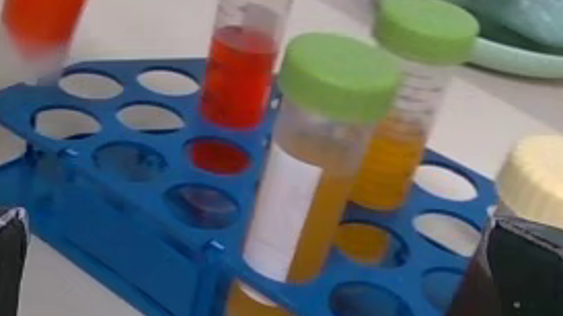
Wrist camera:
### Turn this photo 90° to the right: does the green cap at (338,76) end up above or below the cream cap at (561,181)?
above

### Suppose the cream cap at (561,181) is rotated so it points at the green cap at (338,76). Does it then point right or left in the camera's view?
left

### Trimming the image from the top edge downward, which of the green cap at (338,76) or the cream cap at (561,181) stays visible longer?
the cream cap

